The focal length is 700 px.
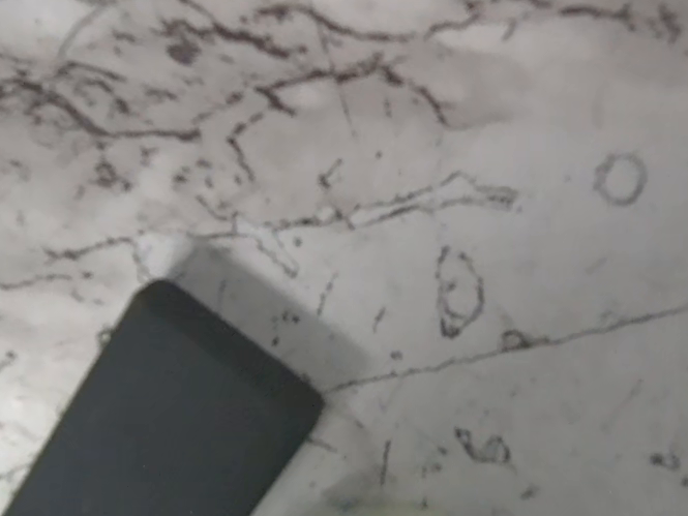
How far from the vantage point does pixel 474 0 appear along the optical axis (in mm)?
78

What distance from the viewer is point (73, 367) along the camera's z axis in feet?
0.300

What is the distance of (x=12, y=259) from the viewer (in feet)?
0.295

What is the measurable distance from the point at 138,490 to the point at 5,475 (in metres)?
0.025

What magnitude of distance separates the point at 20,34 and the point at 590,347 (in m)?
0.076

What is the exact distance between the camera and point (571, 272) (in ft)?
0.269

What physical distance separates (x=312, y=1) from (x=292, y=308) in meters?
0.033

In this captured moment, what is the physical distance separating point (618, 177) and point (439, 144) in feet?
0.069

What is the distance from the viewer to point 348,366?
8.7cm

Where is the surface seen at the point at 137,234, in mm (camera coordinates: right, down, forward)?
(-25, -2, 87)

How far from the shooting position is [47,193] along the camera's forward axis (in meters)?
0.088

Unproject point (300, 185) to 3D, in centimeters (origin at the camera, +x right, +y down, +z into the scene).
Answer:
(-0.5, -0.8, 8.4)

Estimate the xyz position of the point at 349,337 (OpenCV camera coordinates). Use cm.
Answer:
(0.1, 0.9, 8.7)

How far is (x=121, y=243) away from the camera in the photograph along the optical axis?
0.088m

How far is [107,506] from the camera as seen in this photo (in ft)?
0.275

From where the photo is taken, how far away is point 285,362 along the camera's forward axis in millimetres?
88

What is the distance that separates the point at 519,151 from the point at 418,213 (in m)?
0.013

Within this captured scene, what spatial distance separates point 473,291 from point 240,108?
0.034 meters
